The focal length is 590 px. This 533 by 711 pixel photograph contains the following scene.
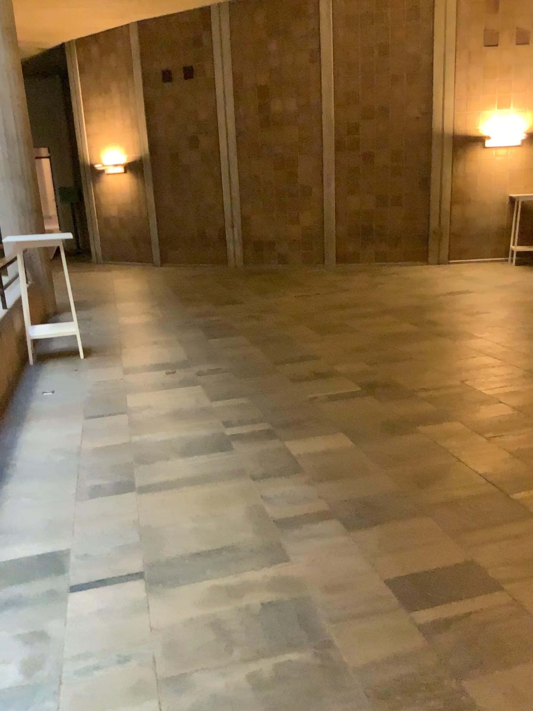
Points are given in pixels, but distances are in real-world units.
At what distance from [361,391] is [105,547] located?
7.73ft

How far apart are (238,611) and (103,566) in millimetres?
666

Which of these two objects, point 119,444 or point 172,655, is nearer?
point 172,655

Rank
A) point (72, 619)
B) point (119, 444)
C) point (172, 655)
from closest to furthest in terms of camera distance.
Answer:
point (172, 655) → point (72, 619) → point (119, 444)

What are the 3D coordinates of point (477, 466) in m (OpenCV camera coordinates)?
(1.15, 0.65, 3.20)

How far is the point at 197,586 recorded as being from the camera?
2.33 meters

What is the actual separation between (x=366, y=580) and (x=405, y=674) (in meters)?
0.46

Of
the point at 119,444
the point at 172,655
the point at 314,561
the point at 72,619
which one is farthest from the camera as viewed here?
the point at 119,444

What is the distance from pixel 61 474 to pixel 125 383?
1.58 m

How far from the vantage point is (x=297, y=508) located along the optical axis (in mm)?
2873

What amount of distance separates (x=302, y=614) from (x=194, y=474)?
4.15 ft

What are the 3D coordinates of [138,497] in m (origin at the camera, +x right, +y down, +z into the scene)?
(-0.66, 0.77, 3.05)

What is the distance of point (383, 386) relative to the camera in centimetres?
450

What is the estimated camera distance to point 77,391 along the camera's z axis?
4715mm

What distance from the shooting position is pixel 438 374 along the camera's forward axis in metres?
4.66

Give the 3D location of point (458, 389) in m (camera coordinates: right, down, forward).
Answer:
(1.43, 0.30, 4.36)

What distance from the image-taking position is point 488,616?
2.10 m

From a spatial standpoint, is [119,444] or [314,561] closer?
[314,561]

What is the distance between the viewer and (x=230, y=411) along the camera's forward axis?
4.18m

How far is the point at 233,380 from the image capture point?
4797mm

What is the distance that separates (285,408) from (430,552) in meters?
1.84

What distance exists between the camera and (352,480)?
3.12m
